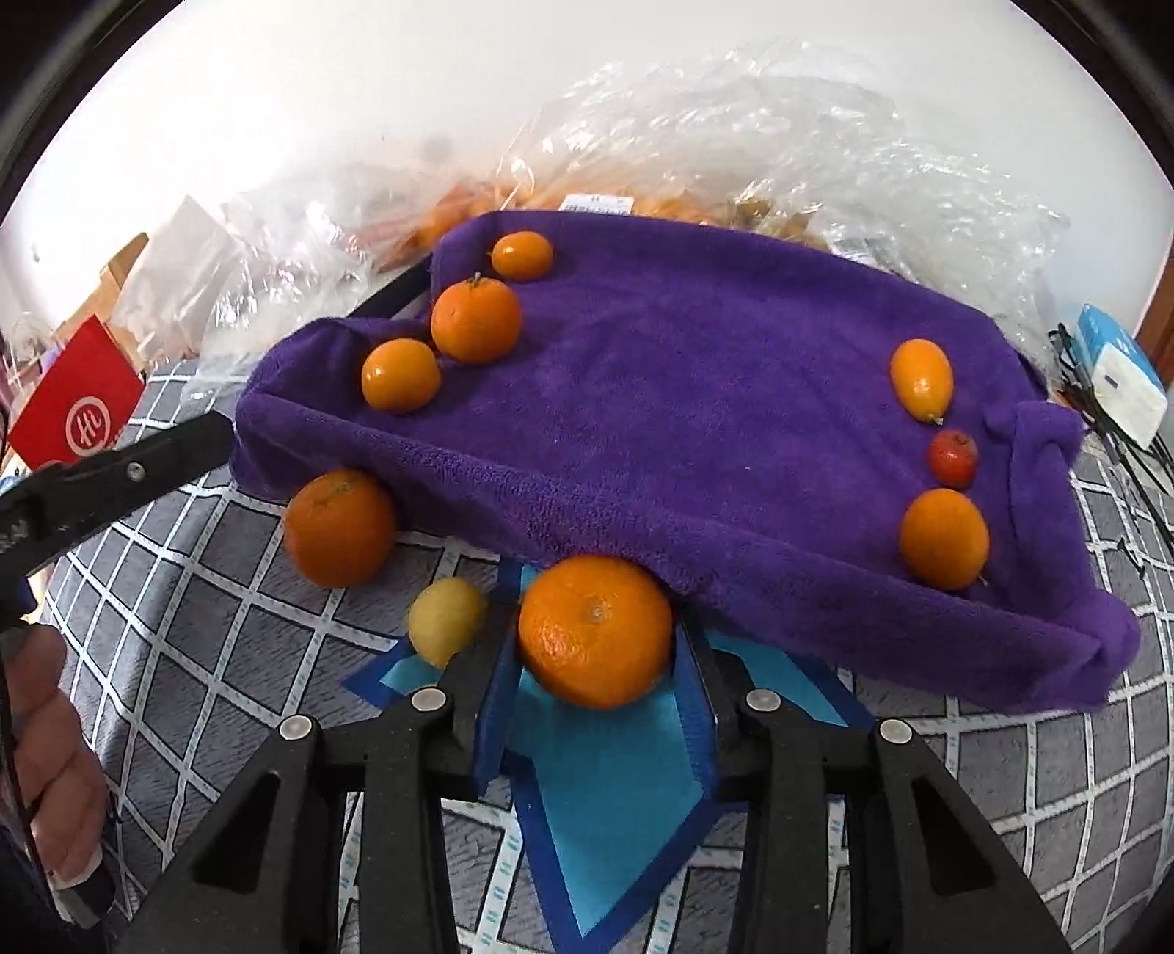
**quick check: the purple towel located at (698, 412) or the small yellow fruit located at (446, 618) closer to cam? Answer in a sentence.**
Of the purple towel located at (698, 412) and the small yellow fruit located at (446, 618), nearest the camera position is the small yellow fruit.

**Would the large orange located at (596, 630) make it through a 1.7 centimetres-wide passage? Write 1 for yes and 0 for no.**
0

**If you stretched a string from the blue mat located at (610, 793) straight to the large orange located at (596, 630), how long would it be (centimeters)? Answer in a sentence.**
The direct distance between the blue mat located at (610, 793) and the large orange located at (596, 630) works out to 4.7 centimetres.

